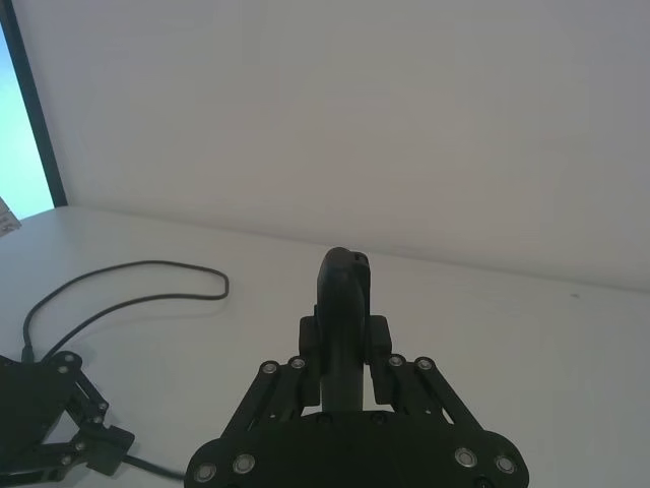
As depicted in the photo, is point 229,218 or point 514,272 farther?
point 229,218

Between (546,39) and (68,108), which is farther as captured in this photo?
(68,108)

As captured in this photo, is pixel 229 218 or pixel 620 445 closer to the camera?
pixel 620 445

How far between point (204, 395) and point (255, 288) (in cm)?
16.8

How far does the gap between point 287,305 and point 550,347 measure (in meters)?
0.282

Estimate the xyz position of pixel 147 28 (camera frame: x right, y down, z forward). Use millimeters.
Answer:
(-255, -306, 562)

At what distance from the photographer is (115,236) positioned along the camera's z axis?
60.0 centimetres

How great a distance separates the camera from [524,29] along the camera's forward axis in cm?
43.4

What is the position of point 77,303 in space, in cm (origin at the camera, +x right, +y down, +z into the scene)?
(-28.2, 6.7, 44.8)

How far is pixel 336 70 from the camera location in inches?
20.09

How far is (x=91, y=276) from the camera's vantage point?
1.634 ft

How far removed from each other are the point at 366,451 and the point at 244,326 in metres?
0.335

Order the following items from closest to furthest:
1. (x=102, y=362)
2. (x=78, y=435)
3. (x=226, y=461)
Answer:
(x=226, y=461)
(x=78, y=435)
(x=102, y=362)

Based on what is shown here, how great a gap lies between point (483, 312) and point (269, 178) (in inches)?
13.97

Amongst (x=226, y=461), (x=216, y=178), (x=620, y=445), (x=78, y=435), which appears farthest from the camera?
(x=216, y=178)

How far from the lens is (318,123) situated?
547 millimetres

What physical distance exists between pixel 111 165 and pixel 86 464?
552 mm

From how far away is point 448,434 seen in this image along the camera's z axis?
107mm

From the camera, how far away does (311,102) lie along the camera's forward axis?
537 mm

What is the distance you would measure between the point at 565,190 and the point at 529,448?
325mm

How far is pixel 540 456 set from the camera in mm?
297

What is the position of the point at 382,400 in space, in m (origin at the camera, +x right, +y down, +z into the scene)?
(0.021, 0.059, 0.150)

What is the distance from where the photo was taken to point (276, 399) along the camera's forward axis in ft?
0.443
